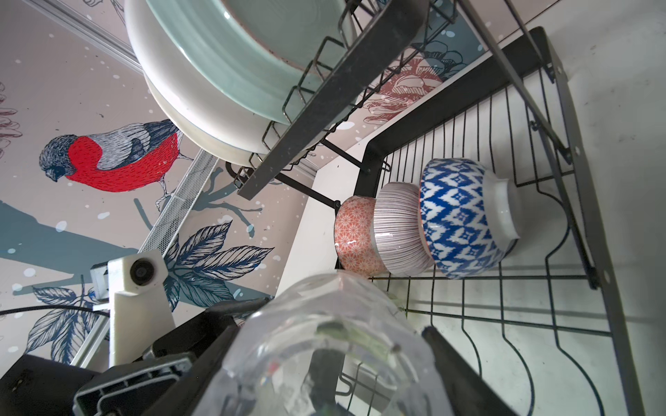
The range from the camera to pixel (70,62) is 0.620 metres.
The range from the camera to pixel (305,232) is 0.737 metres.
The range from the camera to pixel (231,345) is 0.075 metres.
The range from the camera to pixel (586,32) is 0.274 metres.
The range from the camera to pixel (294,237) is 0.866 metres.
The range from the camera to pixel (445,243) is 0.197 metres.
Relative to the camera, pixel (225,337) sits at a depth of 0.085 metres.
